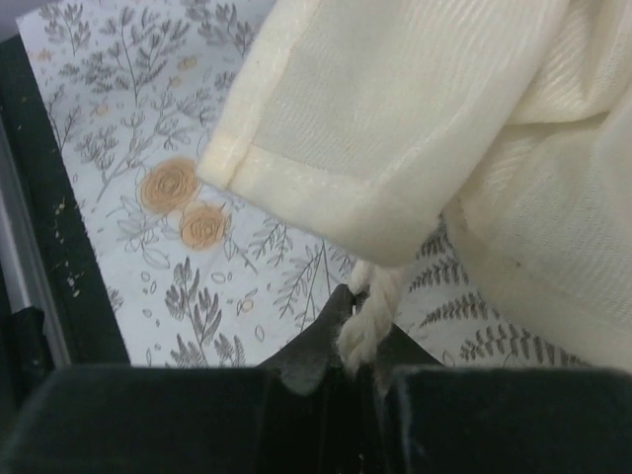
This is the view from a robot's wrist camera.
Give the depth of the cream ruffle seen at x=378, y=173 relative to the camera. 79 mm
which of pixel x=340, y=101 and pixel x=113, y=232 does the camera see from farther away Pixel x=113, y=232
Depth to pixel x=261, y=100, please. 90 mm
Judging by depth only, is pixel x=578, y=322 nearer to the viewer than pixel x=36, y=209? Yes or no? Yes
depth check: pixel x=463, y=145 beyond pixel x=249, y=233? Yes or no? No
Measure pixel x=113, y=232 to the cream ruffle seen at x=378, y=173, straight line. 222 mm
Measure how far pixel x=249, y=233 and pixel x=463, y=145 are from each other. 175 mm
